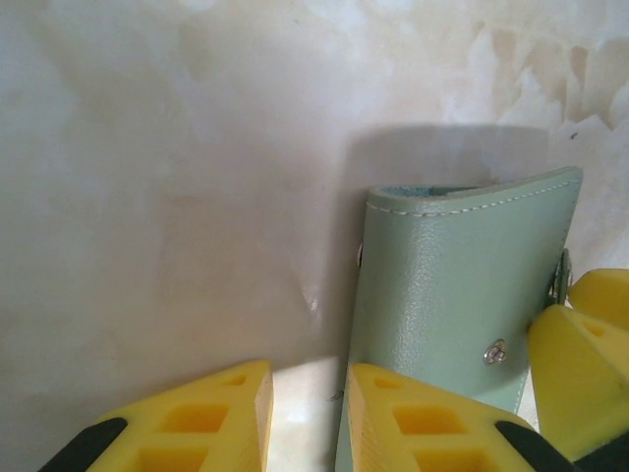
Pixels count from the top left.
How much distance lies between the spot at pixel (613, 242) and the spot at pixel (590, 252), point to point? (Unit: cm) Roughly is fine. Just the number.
2
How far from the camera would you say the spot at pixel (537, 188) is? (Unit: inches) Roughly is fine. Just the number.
4
